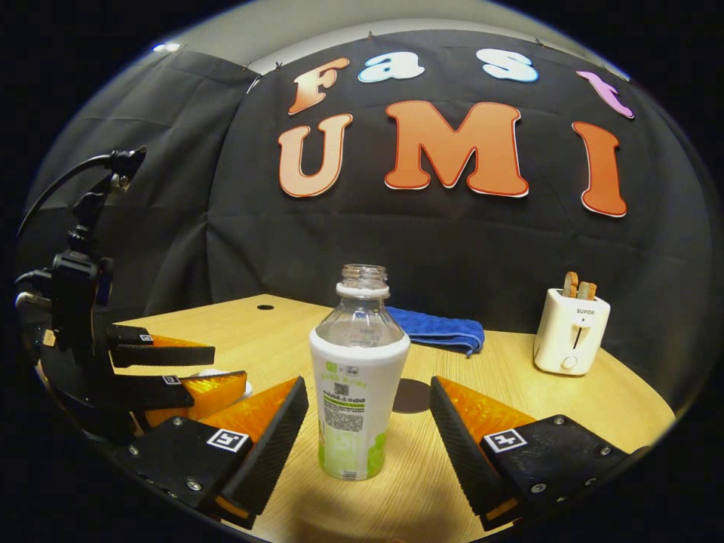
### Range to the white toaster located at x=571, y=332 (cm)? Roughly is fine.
31cm

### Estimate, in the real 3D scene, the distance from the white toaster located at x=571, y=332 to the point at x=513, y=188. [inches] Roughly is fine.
15in

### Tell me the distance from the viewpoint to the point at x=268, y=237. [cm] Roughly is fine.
78cm

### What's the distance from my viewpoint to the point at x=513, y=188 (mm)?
455mm

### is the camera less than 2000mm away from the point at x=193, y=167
yes

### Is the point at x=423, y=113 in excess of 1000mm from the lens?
no

